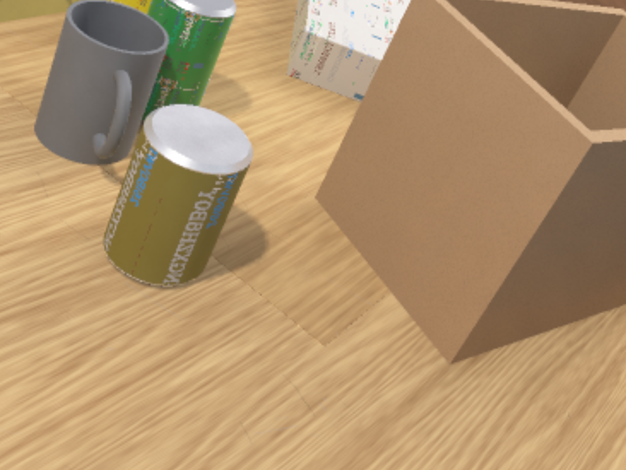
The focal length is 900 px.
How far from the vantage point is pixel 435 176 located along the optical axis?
68.9 centimetres

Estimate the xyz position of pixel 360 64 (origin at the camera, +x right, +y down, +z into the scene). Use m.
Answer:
(0.050, -0.182, 0.947)

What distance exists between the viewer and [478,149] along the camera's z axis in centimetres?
65.2

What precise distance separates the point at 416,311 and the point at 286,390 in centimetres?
14.6

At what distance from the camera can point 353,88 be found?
96.6 cm

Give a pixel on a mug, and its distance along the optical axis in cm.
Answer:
(100, 81), 68.1 cm

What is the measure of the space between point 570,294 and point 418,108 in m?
0.212

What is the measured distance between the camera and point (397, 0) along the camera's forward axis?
1.096 metres

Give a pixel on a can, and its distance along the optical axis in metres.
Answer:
[190,35], 0.740 metres

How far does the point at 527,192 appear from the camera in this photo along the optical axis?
621 millimetres

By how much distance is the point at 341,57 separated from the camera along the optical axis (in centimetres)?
94.4

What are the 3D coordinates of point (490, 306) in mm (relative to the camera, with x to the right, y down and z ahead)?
(132, 54, 668)

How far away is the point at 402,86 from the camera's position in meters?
0.705

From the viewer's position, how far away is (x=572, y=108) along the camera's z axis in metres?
0.914

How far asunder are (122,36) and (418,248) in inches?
11.43
